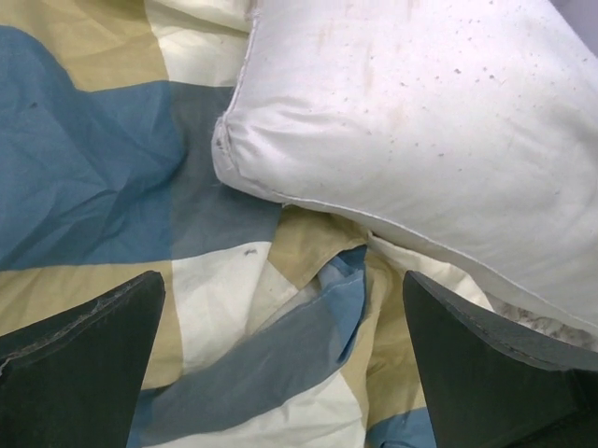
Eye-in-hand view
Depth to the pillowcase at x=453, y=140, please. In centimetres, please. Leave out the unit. 28.2
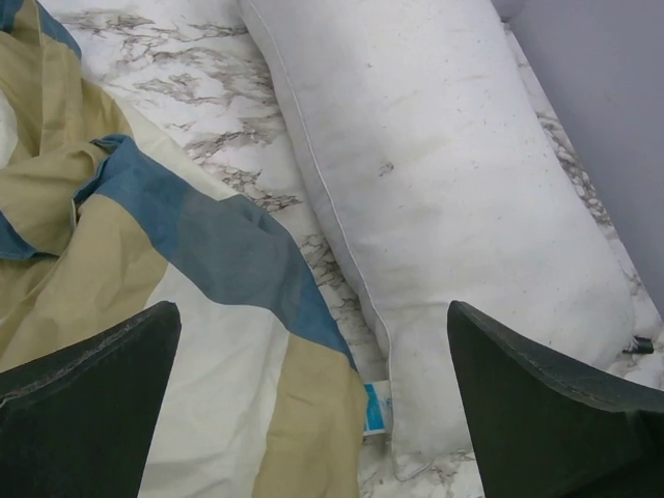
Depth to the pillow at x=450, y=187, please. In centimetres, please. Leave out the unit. 38.3
